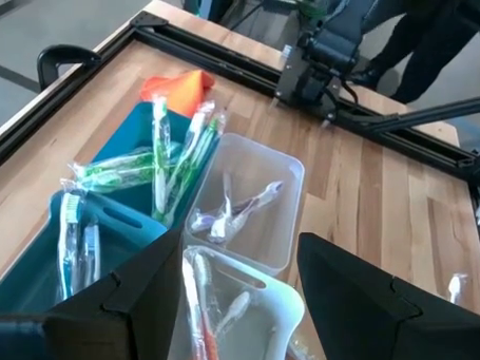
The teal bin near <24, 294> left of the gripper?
Yes
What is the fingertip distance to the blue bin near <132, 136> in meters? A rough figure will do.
0.42 m
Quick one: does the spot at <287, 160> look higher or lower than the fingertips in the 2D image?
Higher
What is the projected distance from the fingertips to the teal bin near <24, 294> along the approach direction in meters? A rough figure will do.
0.19 m
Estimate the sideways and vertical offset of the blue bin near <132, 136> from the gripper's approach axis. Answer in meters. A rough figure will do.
Left 0.13 m and down 0.04 m
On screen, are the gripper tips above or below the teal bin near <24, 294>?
Above
